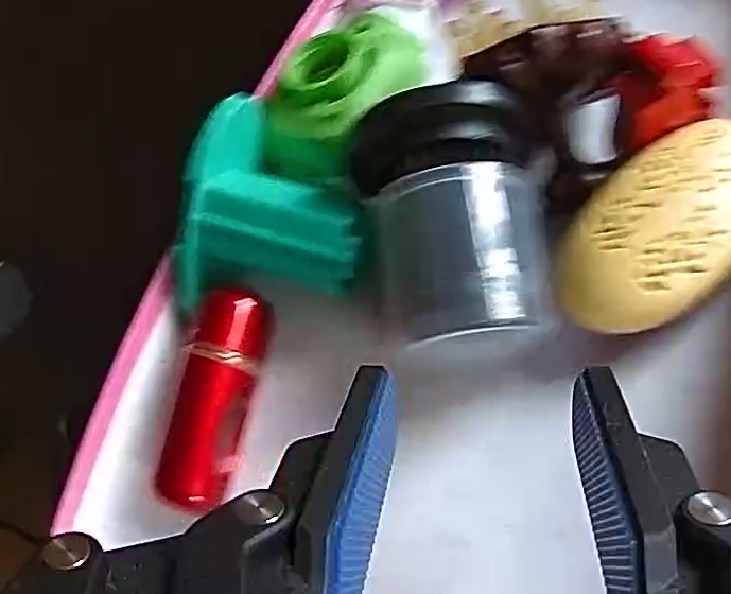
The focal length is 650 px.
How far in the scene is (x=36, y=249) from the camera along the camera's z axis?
308 millimetres

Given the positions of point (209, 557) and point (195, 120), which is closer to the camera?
point (209, 557)

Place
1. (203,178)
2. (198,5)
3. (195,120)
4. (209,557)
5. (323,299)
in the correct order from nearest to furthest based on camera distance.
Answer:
(209,557) < (203,178) < (323,299) < (195,120) < (198,5)

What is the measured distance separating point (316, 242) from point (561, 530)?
4.07 inches

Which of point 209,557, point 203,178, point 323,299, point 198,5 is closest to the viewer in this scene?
point 209,557

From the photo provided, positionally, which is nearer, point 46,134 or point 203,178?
point 203,178

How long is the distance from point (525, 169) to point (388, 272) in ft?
0.153

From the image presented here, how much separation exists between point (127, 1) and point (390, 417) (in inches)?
15.43

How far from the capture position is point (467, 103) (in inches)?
6.40

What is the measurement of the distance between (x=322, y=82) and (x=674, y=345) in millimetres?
144

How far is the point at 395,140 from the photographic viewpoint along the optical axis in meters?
0.171

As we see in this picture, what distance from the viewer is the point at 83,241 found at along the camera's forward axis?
0.964 feet

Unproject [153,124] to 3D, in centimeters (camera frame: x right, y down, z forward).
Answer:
(-11.0, -8.3, 31.1)

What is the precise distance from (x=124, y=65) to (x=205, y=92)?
0.286 ft

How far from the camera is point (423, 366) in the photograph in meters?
0.193

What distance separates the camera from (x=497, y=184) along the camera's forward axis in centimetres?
16.1

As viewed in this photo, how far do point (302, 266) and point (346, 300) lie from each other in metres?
0.028

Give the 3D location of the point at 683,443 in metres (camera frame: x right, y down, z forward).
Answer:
(0.081, 0.041, 0.154)

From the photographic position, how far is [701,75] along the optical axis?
155 mm

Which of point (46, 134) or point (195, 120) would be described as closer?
point (195, 120)

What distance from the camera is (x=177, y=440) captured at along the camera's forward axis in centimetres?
18.9

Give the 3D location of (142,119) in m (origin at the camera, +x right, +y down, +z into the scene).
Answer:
(-0.118, -0.088, 0.317)

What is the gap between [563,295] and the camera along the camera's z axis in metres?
0.163
